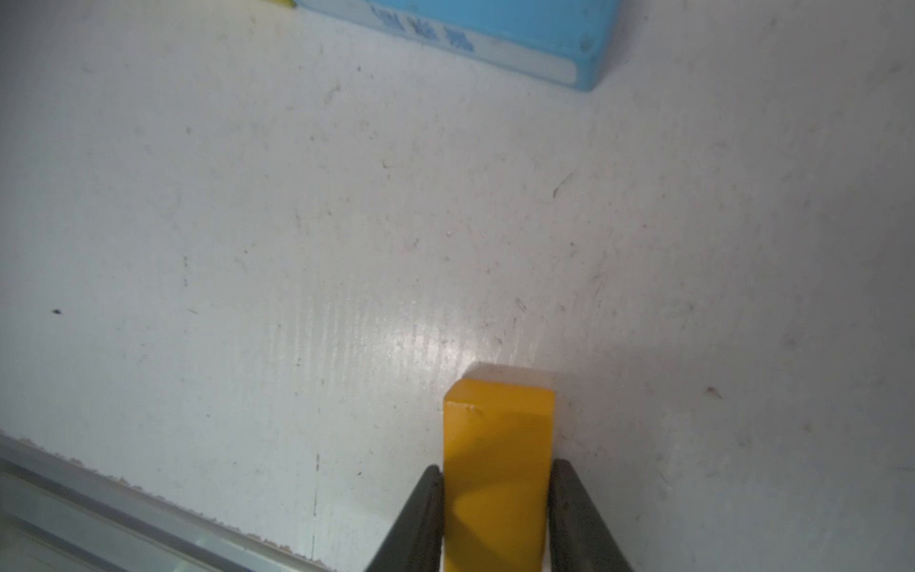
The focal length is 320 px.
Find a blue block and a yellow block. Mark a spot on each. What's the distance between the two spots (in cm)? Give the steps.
Blue block: pixel (548, 38), depth ≈ 6.5 cm
Yellow block: pixel (497, 415), depth ≈ 7.9 cm
Offset in the image plane ≈ 7.7 cm
Depth offset = 7.9 - 6.5 = 1.4 cm
Straight-line distance = sqrt(offset in the image plane^2 + depth offset^2) = sqrt(7.7^2 + 1.4^2) = 7.8 cm
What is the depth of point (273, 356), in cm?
10.8
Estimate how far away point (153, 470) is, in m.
0.13
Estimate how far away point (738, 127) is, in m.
0.07
